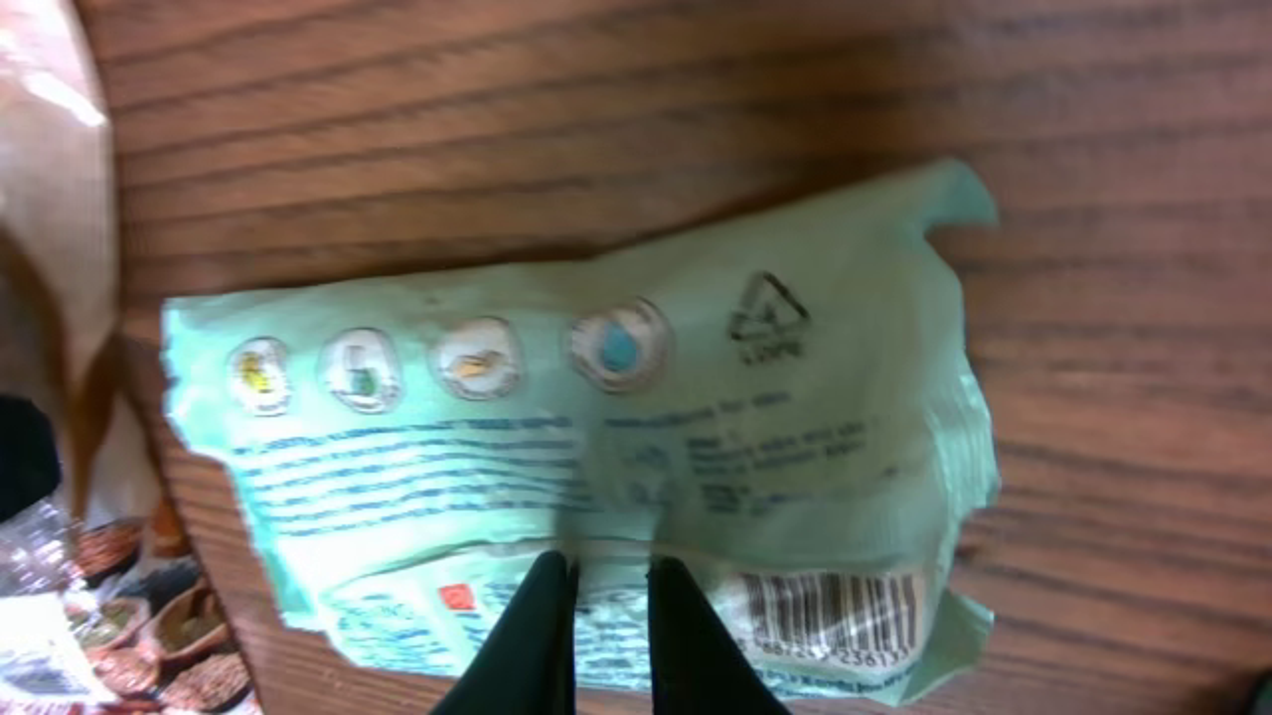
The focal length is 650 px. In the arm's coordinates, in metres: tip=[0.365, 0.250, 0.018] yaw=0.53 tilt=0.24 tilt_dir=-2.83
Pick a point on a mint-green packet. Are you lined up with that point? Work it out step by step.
Mint-green packet: at (595, 398)
Where the gripper would land: (630, 587)
Offset right in the picture ≈ -0.005 m
Offset up in the picture ≈ 0.029 m
Picture right, in the arm's axes = (cos(yaw), sin(yaw)) = (cos(0.53), sin(0.53)) = (0.863, 0.506)
Picture up, in the arm's axes = (-sin(yaw), cos(yaw)) = (-0.506, 0.863)
Move = offset right · picture right + offset up · picture up = -0.005 · (0.863, 0.506) + 0.029 · (-0.506, 0.863) = (-0.019, 0.022) m
Target = tip + move = (0.365, 0.250) + (-0.019, 0.022) = (0.346, 0.272) m
Length of the move = √((-0.019)² + 0.022²) = 0.029 m
Lined up (within 0.02 m)? 0.029 ≥ 0.02, so no
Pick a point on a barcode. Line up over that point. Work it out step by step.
Barcode: at (845, 608)
Where the gripper would land: (630, 587)
Offset right in the picture ≈ 0.031 m
Offset up in the picture ≈ 0.001 m
Picture right, in the arm's axes = (cos(yaw), sin(yaw)) = (cos(0.53), sin(0.53)) = (0.863, 0.506)
Picture up, in the arm's axes = (-sin(yaw), cos(yaw)) = (-0.506, 0.863)
Move = offset right · picture right + offset up · picture up = 0.031 · (0.863, 0.506) + 0.001 · (-0.506, 0.863) = (0.026, 0.017) m
Target = tip + move = (0.365, 0.250) + (0.026, 0.017) = (0.391, 0.267) m
Length of the move = √(0.026² + 0.017²) = 0.031 m
Lined up before moving (within 0.02 m)? 0.031 ≥ 0.02, so no
